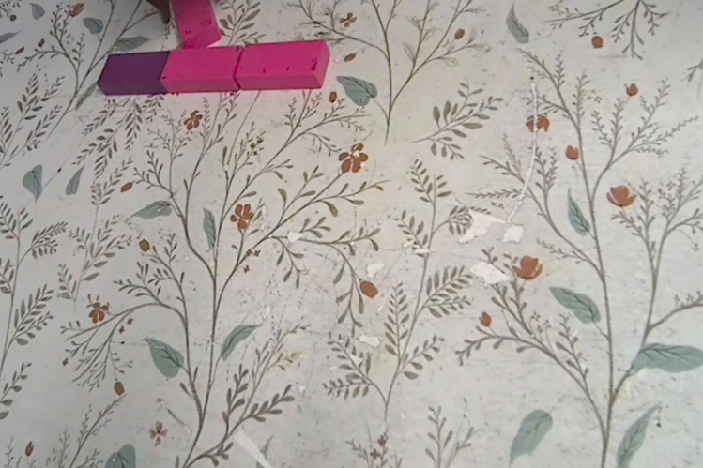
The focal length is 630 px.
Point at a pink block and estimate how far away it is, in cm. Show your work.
Position in the image: (277, 63)
Edges: (237, 65), (328, 65)
Apparent size = 328 - 237 = 91 px
True size ≈ 6.3 cm
Distance from the camera = focal length * true size / apparent size = 630 * 6.3 / 91 = 43.6 cm
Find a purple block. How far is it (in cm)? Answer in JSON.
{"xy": [133, 71], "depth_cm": 47.3}
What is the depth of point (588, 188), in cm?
31.8
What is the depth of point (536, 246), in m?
0.313
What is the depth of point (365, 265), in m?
0.342
